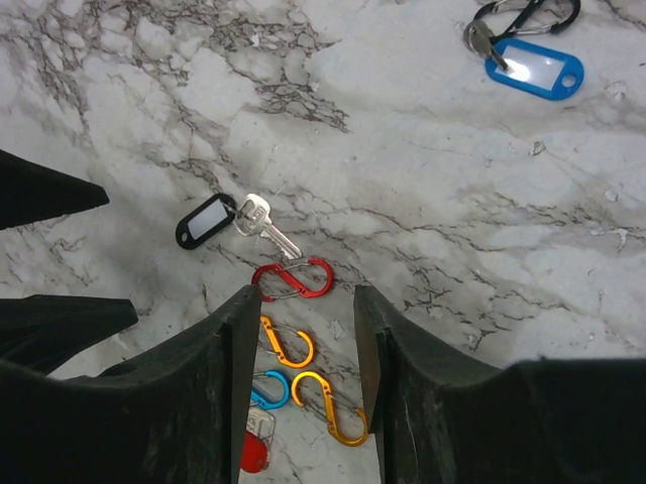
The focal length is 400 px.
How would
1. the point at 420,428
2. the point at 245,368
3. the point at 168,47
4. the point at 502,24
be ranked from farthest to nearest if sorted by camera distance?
the point at 168,47
the point at 502,24
the point at 245,368
the point at 420,428

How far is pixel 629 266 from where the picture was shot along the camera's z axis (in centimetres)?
18.9

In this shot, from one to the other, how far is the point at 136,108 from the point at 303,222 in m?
0.15

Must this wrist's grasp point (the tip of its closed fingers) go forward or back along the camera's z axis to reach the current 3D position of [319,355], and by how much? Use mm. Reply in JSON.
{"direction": "forward", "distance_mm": 81}

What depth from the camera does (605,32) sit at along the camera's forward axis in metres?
0.20

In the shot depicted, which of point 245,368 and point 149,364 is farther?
point 245,368

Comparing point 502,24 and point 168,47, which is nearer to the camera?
point 502,24

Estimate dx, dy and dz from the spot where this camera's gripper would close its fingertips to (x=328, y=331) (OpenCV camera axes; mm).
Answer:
(9, 32, 80)

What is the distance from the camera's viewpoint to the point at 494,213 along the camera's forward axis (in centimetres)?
20.8

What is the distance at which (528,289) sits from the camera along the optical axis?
201mm

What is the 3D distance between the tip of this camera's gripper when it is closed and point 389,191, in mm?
100

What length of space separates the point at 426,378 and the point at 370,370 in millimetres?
39

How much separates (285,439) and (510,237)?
0.17 m

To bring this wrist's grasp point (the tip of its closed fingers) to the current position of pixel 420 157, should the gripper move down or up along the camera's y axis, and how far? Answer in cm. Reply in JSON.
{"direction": "up", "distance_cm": 6.6}

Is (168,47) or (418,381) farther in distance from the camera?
(168,47)

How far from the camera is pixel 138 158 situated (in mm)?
279

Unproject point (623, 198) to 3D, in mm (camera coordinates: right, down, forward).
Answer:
(145, -22, 191)

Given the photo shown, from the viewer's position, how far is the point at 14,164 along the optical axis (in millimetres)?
188

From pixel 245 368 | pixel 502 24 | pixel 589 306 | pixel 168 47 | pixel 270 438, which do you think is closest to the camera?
pixel 245 368

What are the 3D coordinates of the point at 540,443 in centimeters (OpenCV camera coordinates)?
(1.7, 1.6, 3.1)

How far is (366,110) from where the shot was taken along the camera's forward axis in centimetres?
23.3

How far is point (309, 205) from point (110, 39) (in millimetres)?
208

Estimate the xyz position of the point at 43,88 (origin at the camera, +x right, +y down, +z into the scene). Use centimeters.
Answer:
(-22.3, -12.4, 31.2)

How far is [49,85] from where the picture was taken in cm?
31.0

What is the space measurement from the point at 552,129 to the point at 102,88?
0.30 metres

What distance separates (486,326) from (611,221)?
79mm

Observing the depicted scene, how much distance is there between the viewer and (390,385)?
0.08 metres
